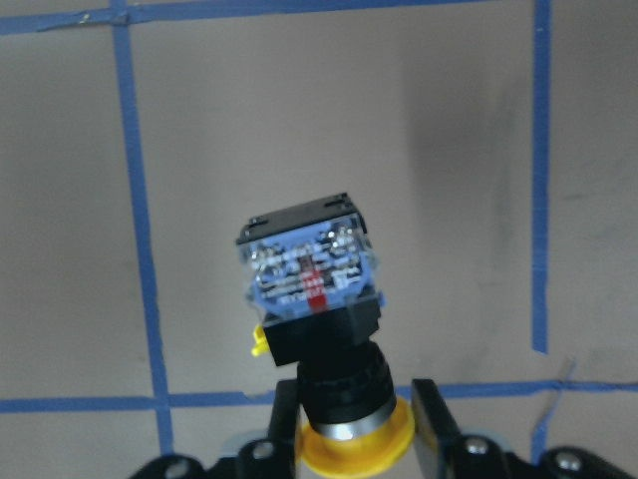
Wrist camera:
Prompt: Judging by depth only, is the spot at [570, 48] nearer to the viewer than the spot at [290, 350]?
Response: No

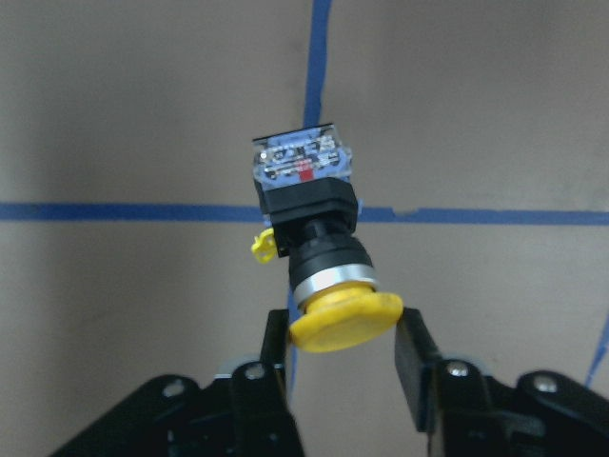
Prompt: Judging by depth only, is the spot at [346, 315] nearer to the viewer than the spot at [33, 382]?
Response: Yes

